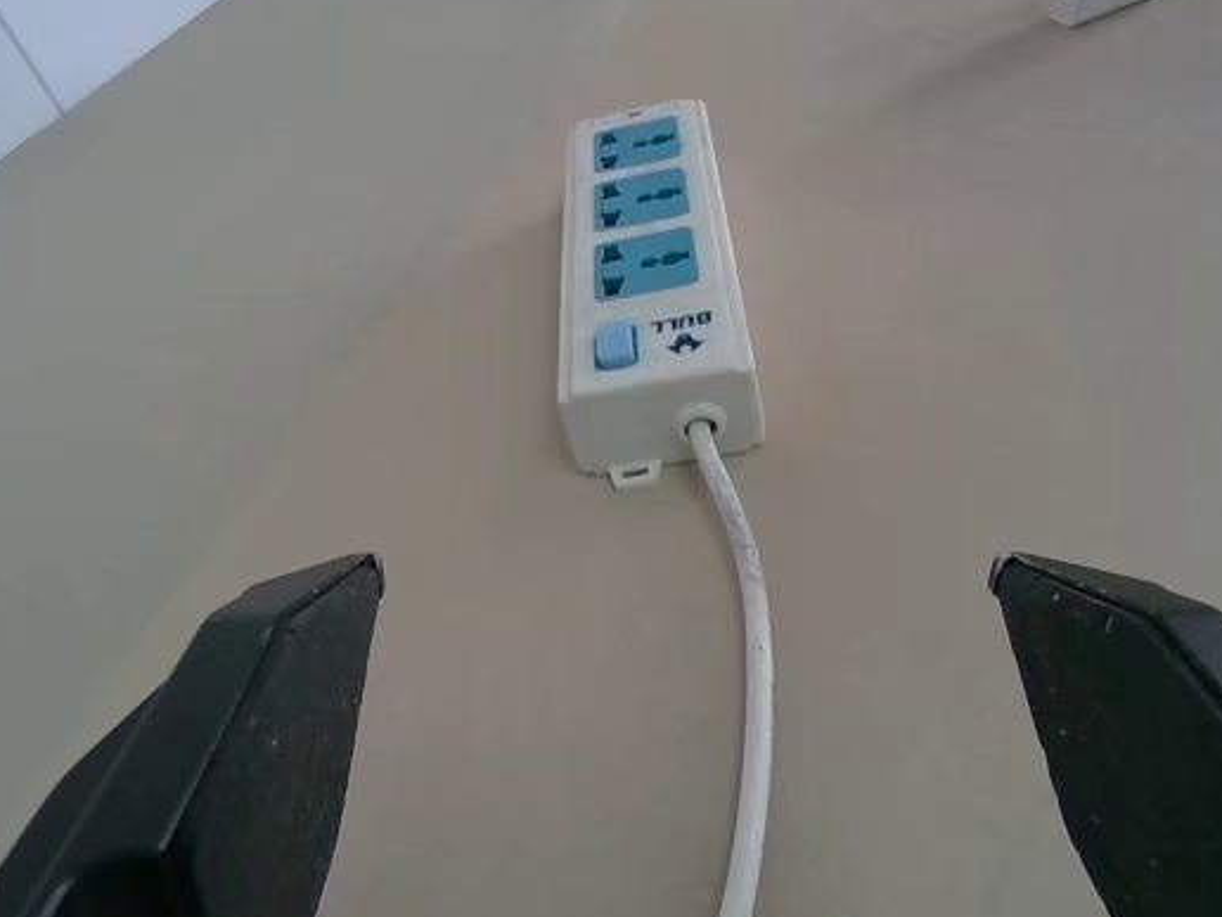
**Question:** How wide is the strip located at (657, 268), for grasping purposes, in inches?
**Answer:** Around 2 in, I'd say.

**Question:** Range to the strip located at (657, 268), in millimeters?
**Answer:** 282 mm, roughly.

